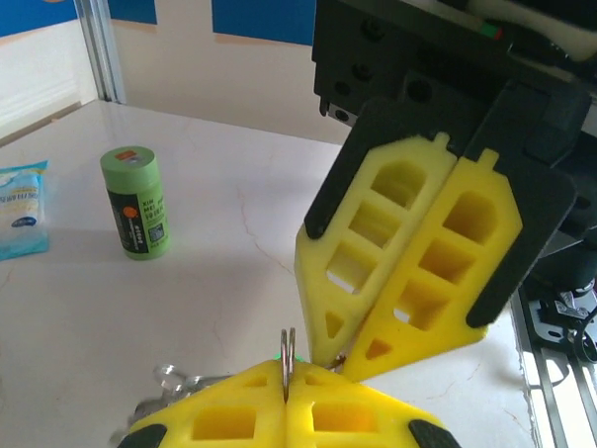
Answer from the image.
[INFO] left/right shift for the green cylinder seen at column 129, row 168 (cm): left: 13.8
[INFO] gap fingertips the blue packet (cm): 44.5
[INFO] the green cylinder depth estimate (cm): 34.4
